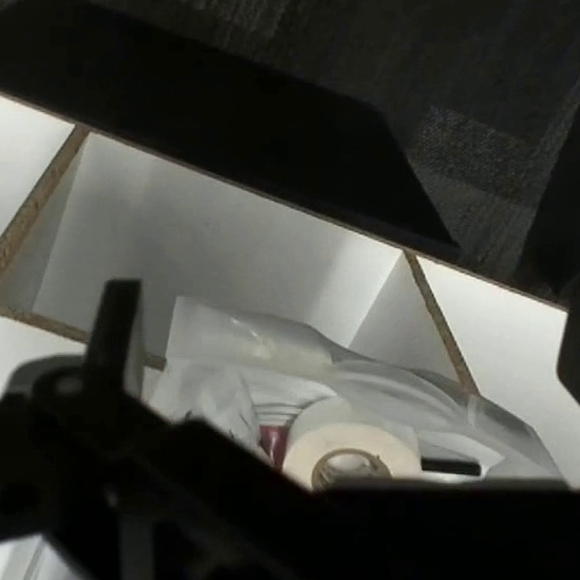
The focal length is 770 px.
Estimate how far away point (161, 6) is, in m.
1.07
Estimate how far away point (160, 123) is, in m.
0.72
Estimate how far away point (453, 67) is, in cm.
108.3
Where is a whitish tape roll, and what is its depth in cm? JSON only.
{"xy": [344, 444], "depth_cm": 30.8}
